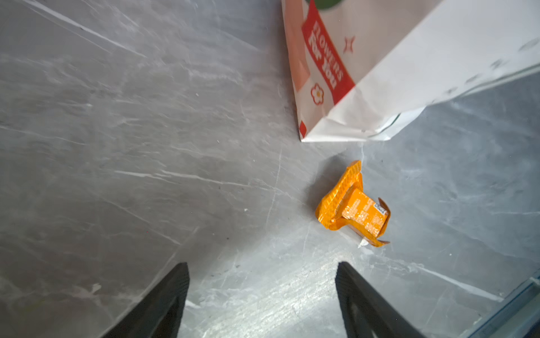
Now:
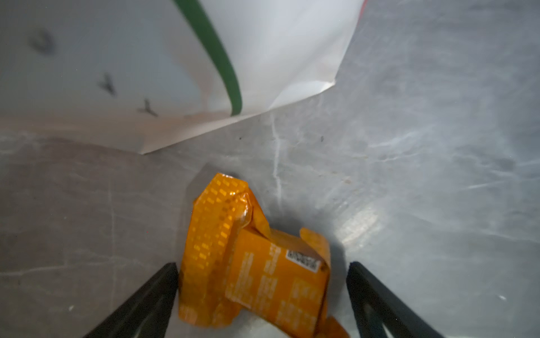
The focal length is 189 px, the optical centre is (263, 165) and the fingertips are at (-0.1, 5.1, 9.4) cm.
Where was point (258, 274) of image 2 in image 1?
[360, 209]
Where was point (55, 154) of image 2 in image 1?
[256, 127]
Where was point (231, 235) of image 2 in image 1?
[349, 189]
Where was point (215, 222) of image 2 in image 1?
[347, 179]
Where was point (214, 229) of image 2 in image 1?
[345, 184]
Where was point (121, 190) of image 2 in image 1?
[286, 156]
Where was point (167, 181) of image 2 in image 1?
[310, 158]
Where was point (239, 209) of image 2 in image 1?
[356, 179]
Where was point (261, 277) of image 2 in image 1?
[361, 211]
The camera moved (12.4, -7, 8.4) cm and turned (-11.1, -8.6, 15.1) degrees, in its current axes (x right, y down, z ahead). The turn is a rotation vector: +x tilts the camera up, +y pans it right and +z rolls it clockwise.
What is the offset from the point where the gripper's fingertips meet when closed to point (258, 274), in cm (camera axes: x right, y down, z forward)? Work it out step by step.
Same point in image 1: (360, 209)
Lens distortion: small
With the camera's turn undone = (360, 209) rotated by (11.1, 8.6, -15.1) degrees = (401, 142)
Disparity in x = 401 − 258 = 143 px
Pixels from centre = 401 − 263 = 138 px
Depth = (focal length × move right − pixels from centre × move ahead) / disparity = (189 × 12.4 − 138 × 8.4) / 143 = (2343.6 − 1159.2) / 143 = 1184.4 / 143 = 8.3 cm
Right of the camera ≈ -0.2 cm
Down from the camera ≈ 4.4 cm
From the fingertips = (right, down, depth) − fingertips = (-0.2, 4.4, 8.3) − (-0.1, 5.1, 9.4) = (-0.1, -0.7, -1.1) cm
Between the fingers? maybe
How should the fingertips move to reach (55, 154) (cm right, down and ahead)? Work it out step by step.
Same point in image 1: (256, 127)
Lens distortion: small
With the camera's turn undone = (256, 127) rotated by (11.1, 8.6, -15.1) degrees = (269, 87)
Disparity in x = 269 − 55 = 214 px
Pixels from centre = 269 − 263 = 6 px
Depth = (focal length × move right − pixels from centre × move ahead) / disparity = (189 × 12.4 − 6 × 8.4) / 214 = (2343.6 − 50.4) / 214 = 2293.2 / 214 = 10.7 cm
Right of the camera = (x − centre x) × depth / focal length = (55 − 263) × 10.7 / 189 = -11.8 cm
Down from the camera = (y − centre y) × depth / focal length = (154 − 165) × 10.7 / 189 = -0.6 cm
From the fingertips = (right, down, depth) − fingertips = (-11.8, -0.6, 10.7) − (-0.1, 5.1, 9.4) = (-11.7, -5.7, 1.3) cm
Between the fingers? no
